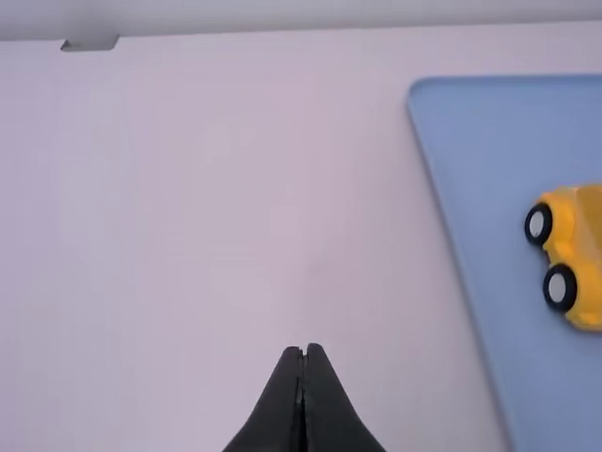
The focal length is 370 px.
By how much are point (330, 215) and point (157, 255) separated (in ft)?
0.422

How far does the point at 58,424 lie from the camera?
0.197 metres

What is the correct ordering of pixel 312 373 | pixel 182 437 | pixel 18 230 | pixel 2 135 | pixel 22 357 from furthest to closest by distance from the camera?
pixel 2 135 → pixel 18 230 → pixel 22 357 → pixel 182 437 → pixel 312 373

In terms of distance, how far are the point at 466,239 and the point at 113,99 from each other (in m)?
0.361

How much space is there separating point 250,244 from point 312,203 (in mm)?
59

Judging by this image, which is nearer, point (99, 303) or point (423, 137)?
point (99, 303)

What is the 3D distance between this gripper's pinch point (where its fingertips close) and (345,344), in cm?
13.3

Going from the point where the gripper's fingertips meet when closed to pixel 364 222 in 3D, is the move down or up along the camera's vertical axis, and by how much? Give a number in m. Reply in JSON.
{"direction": "up", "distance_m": 0.041}

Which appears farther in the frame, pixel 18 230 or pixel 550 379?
pixel 18 230

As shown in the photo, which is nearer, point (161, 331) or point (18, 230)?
point (161, 331)

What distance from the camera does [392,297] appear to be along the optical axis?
23.8 centimetres

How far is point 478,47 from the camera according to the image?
42.6 cm

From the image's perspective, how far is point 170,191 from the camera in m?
0.297

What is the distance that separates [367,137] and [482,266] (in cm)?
15.0

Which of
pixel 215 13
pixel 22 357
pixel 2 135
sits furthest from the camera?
pixel 215 13

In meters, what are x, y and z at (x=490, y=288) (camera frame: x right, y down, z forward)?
(0.121, 0.037, 0.236)

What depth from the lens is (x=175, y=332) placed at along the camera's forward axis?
22.7 cm

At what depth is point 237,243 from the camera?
266 mm

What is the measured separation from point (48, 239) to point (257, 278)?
0.162 meters

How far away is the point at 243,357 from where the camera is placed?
0.713 feet

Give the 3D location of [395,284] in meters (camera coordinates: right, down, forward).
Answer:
(0.062, 0.036, 0.244)

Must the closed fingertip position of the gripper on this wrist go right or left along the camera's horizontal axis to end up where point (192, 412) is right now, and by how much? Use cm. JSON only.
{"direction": "left", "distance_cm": 6.1}

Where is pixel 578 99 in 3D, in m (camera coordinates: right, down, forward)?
(0.270, -0.128, 0.357)

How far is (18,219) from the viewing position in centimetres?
28.3

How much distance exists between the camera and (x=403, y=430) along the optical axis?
192 millimetres

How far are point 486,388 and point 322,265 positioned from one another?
0.121 meters

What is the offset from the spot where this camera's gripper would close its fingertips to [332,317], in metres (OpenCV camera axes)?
(0.018, 0.020, 0.136)
